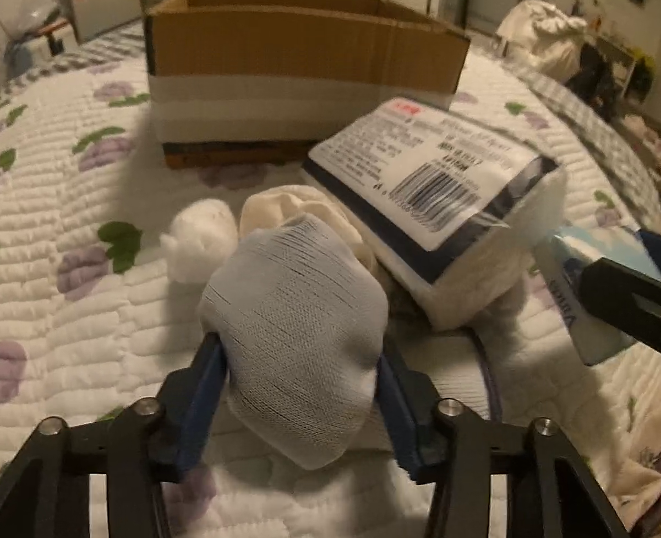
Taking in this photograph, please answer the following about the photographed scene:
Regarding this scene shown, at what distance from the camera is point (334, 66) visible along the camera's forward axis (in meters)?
0.179

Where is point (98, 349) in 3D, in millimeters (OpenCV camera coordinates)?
(-119, 43, 143)

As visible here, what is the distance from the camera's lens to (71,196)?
19.4cm

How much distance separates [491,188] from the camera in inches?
4.45

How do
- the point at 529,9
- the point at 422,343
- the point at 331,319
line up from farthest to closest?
the point at 529,9 > the point at 422,343 > the point at 331,319

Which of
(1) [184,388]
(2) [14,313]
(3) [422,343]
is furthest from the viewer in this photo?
(2) [14,313]

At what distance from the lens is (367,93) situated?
200 millimetres

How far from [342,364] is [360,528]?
0.066 meters

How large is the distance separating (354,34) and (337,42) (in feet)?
0.039

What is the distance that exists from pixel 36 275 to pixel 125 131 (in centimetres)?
14.5

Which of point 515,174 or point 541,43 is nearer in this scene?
point 515,174

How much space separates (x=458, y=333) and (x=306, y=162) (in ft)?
0.374

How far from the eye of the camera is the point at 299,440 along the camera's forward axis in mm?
99

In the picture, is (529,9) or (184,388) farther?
(529,9)

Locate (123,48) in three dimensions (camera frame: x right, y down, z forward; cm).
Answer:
(-28.9, -31.7, 34.4)

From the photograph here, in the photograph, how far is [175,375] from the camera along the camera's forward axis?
85 millimetres

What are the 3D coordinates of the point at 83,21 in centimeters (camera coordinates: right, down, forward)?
(-116.1, -120.6, 98.0)

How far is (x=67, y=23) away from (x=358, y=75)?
5.784 feet

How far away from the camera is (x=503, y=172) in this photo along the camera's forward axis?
0.374ft

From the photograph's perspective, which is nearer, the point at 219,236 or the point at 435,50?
the point at 219,236

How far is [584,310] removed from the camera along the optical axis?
0.301 ft

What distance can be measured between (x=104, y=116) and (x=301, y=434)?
0.321 metres

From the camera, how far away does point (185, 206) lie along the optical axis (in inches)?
7.85
